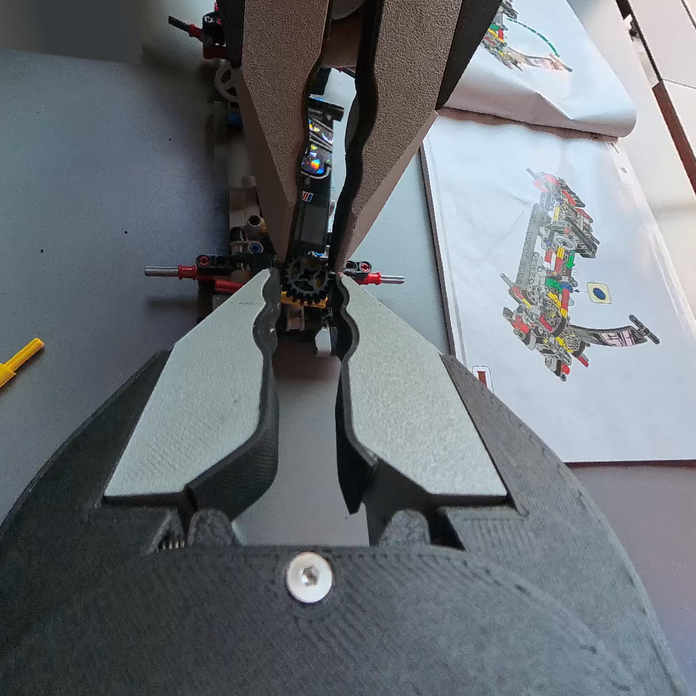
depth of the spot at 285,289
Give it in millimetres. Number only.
144
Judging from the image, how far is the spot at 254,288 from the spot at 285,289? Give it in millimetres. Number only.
27
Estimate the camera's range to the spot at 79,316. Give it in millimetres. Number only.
169
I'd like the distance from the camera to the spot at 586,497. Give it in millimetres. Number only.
71
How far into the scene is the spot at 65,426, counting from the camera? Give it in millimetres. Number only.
157
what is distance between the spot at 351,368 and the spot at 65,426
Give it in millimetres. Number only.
142
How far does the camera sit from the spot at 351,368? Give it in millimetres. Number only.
92
